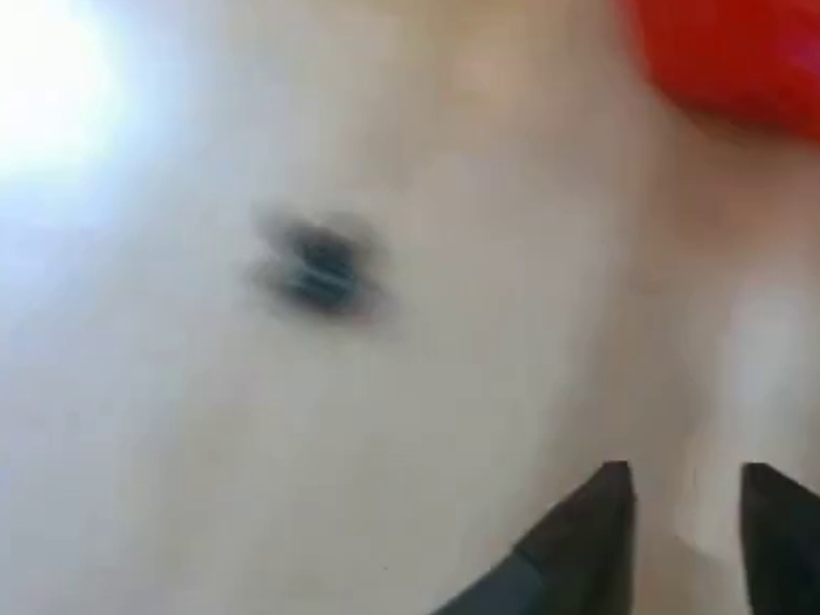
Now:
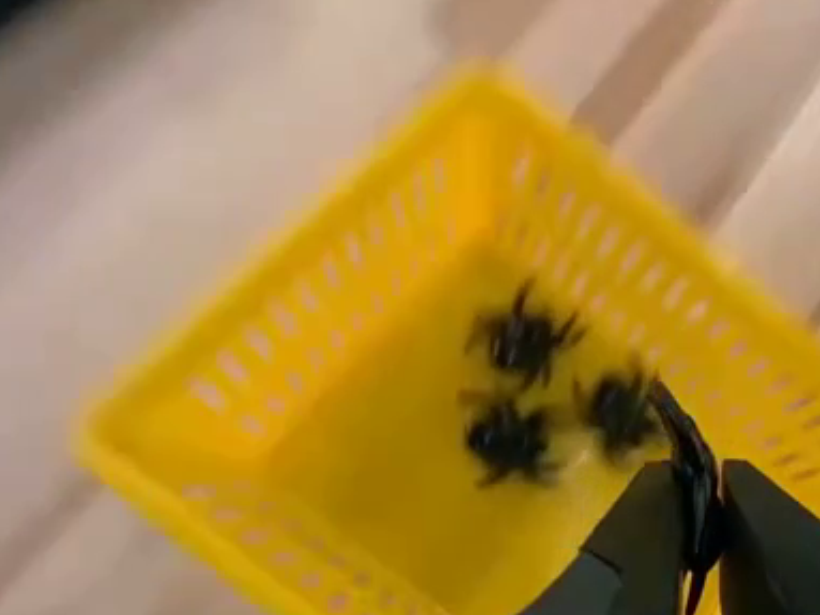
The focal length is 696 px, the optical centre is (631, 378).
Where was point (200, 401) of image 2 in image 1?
out of view
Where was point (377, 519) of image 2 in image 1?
out of view
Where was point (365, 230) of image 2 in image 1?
out of view
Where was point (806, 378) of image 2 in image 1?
out of view
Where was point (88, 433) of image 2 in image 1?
out of view
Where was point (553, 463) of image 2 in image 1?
out of view
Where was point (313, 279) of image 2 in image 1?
out of view
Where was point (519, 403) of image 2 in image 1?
out of view
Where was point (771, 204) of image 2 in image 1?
out of view
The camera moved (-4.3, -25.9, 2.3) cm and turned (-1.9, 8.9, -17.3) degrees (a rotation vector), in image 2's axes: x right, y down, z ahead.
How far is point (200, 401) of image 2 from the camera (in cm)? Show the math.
In image 1: out of view, so can't triangulate
Estimated depth ≈ 13.5 cm
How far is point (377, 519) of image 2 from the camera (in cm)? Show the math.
In image 1: out of view, so can't triangulate
Estimated depth ≈ 17.6 cm
